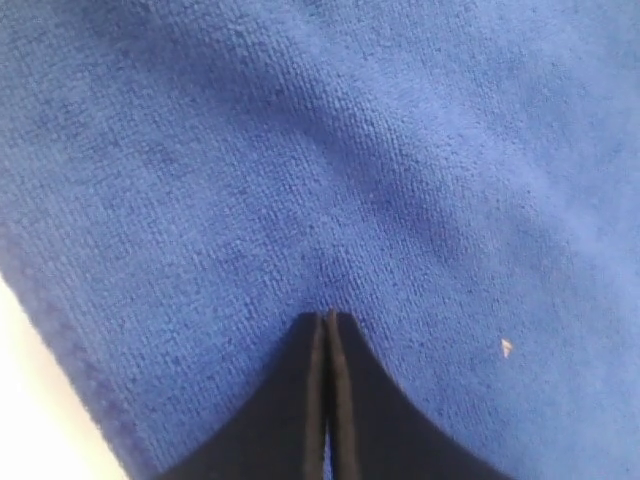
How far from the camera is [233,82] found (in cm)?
10.3

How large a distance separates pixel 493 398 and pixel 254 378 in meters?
0.066

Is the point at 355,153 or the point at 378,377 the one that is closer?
the point at 378,377

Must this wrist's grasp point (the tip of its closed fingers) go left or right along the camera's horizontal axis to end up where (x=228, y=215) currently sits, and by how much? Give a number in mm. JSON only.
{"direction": "left", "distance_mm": 21}

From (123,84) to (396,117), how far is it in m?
0.059

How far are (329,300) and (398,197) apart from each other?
29 mm

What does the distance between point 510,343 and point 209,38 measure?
0.350 feet

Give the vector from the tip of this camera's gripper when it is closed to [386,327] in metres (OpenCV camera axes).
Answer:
(0.015, -0.005, 0.001)

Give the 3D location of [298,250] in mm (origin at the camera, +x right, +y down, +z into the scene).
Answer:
(-4, 7, 112)

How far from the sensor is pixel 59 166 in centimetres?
9.3

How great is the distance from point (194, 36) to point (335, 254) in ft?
0.182

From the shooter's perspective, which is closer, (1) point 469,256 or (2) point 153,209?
(2) point 153,209

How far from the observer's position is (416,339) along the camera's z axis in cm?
12.3

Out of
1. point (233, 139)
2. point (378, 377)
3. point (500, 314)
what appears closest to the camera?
point (378, 377)

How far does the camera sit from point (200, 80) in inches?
4.02

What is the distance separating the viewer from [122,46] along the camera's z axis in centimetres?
9.7

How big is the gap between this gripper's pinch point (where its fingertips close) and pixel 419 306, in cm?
2.6

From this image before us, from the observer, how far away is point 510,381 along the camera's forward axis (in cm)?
13.4

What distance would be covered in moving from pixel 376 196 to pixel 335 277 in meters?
0.022

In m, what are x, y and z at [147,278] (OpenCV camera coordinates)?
(-0.034, 0.012, 0.100)

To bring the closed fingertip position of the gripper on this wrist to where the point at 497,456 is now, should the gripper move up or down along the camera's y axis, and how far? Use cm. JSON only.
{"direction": "down", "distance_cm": 3.2}

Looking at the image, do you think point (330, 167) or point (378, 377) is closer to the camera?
point (378, 377)

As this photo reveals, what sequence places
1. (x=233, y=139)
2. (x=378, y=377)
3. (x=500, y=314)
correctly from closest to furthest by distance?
(x=378, y=377), (x=233, y=139), (x=500, y=314)

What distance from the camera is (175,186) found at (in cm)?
10.2

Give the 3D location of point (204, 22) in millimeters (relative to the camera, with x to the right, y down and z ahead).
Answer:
(-23, -39, 98)

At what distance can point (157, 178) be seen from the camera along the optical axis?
0.331 ft

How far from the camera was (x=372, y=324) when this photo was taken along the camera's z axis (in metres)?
0.119
